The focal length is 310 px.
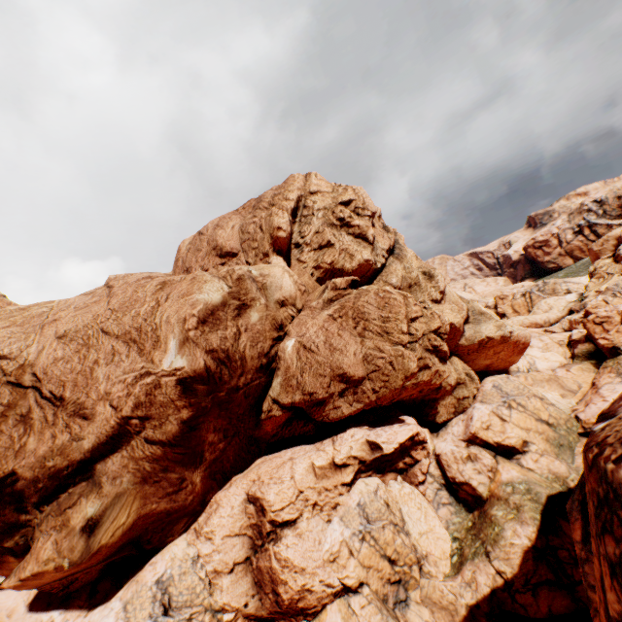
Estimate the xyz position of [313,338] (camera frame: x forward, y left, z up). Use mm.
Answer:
(21594, -169, -1923)

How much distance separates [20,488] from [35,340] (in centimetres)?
701

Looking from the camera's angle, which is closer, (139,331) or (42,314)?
(139,331)

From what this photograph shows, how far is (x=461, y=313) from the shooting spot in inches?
1019

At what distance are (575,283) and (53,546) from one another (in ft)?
239

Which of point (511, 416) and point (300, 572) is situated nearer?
point (300, 572)

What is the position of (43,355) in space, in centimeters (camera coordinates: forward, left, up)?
(1566, 1349, -223)

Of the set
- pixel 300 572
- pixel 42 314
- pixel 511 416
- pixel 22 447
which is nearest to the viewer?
pixel 22 447

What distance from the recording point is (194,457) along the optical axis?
58.1 ft

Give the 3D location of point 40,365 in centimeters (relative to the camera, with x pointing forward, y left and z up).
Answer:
(1545, 1345, -273)

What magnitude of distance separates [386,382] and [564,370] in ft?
67.4

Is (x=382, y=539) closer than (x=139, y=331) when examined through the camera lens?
No

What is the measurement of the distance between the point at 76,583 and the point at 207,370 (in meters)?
12.9

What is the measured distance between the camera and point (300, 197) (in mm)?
28984

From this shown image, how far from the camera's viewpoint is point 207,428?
58.7ft

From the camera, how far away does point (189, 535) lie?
17969 millimetres

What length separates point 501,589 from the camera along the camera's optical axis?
17.2 m

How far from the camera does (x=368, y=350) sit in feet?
70.2

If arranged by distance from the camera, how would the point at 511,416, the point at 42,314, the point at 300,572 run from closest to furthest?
the point at 300,572
the point at 42,314
the point at 511,416

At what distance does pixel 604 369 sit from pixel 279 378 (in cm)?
2795

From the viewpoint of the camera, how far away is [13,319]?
17.8m

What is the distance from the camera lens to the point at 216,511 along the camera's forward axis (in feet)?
60.5

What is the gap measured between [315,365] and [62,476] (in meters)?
14.1
